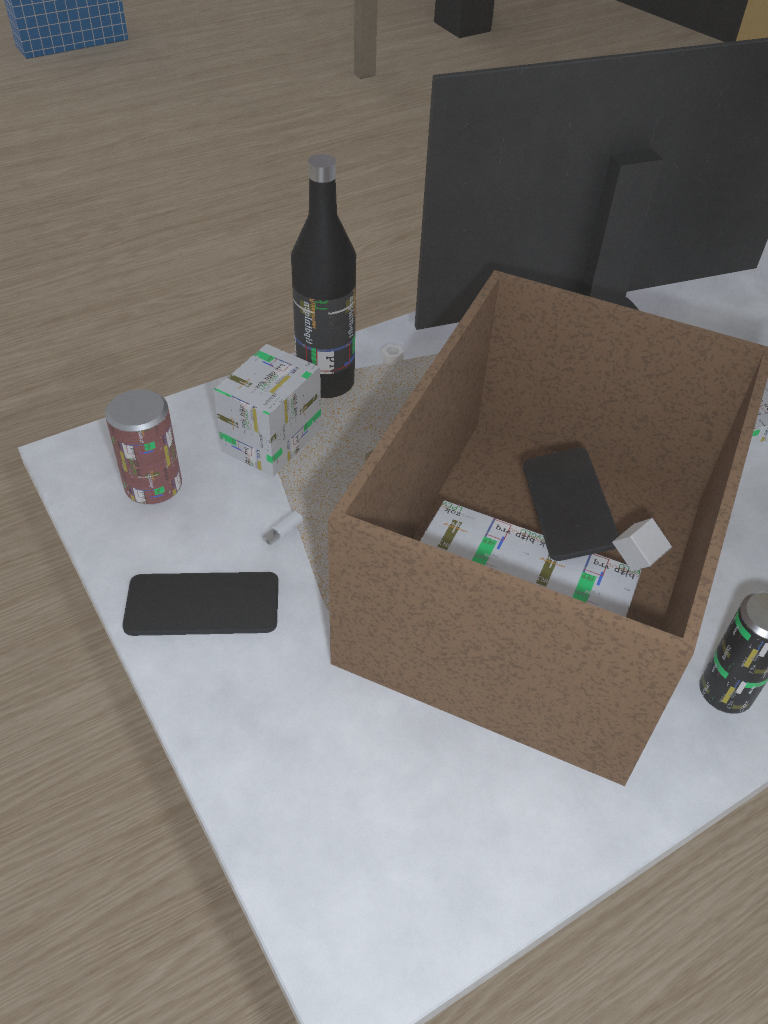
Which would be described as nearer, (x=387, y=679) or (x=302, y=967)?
(x=302, y=967)

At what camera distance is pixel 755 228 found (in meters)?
1.213

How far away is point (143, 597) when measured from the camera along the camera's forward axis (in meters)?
0.948

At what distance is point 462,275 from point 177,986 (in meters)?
1.038

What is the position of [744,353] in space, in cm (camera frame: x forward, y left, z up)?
(92.5, -36.4, 16.0)

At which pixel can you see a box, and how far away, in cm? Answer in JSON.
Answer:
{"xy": [269, 409], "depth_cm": 101.1}

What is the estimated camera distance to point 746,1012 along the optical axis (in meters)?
1.283

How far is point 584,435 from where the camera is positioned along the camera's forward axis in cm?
108.6

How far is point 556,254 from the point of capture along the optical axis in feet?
3.721

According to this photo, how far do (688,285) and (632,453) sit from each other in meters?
0.438

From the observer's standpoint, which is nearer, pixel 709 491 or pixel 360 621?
pixel 360 621

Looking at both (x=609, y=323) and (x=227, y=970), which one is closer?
(x=609, y=323)

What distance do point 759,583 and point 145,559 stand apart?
0.668m

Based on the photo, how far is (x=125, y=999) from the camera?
1.267 metres

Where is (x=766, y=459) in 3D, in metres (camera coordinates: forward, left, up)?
(1.129, -0.472, 0.065)

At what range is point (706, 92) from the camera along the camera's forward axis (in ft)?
3.394

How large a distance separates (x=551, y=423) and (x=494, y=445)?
0.075 meters

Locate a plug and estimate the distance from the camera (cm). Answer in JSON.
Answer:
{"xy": [283, 527], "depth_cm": 101.0}

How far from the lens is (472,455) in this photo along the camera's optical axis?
111.1 centimetres
